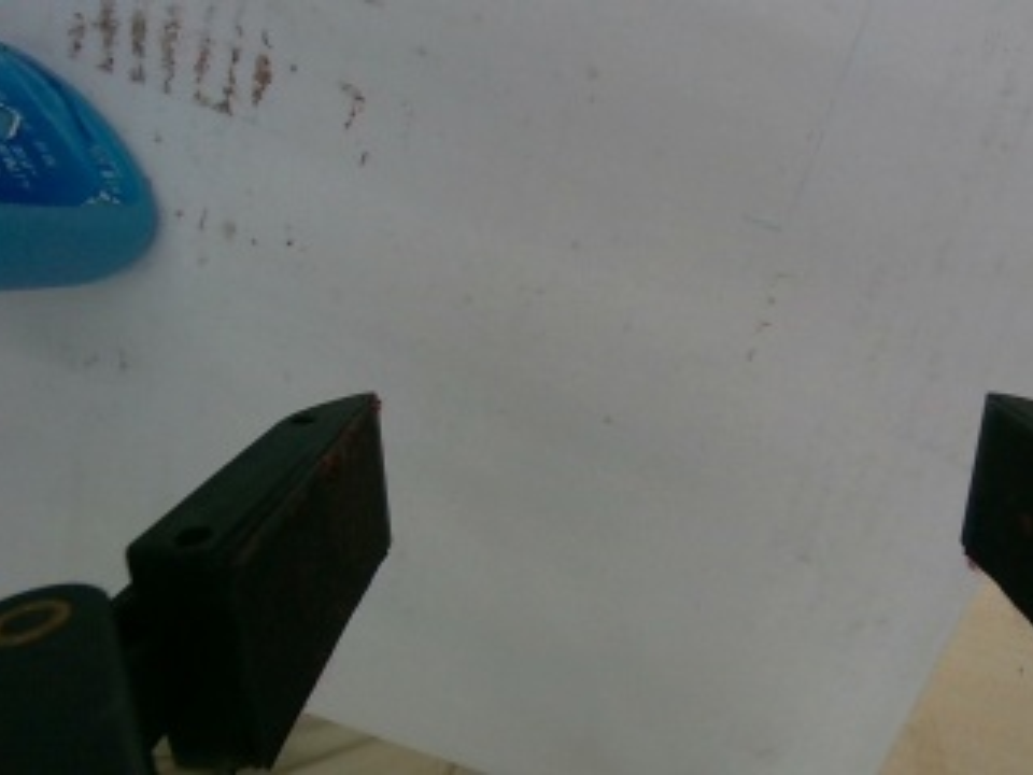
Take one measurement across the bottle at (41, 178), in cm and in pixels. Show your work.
True size ≈ 7.2 cm
Endpoints: (41, 69), (41, 285)
Size in the image = 285 - 69 = 216 px
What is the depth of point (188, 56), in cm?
24.2
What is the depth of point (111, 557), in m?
0.28
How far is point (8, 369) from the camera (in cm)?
26.9
